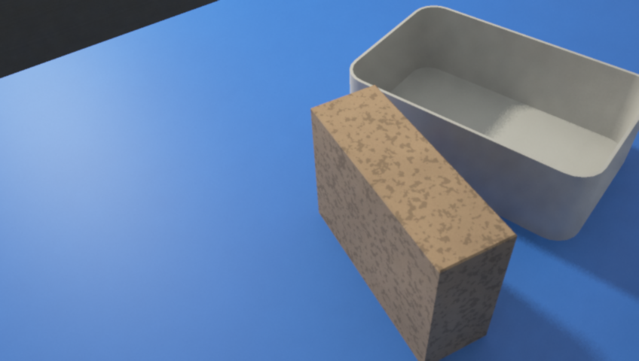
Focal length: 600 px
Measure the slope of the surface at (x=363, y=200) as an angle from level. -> ~90°
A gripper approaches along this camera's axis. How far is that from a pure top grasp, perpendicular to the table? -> ~43°
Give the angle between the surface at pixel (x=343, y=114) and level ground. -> ~0°
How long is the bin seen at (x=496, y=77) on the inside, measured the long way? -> ~0.17 metres
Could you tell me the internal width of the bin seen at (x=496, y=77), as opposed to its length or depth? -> ~0.10 metres
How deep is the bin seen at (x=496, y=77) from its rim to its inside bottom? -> ~0.05 metres
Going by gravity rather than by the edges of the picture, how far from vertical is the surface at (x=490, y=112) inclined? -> ~90°
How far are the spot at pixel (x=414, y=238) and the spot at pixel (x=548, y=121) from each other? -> ~0.22 metres
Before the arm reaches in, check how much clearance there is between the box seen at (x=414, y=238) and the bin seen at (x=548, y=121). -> ~0.03 metres
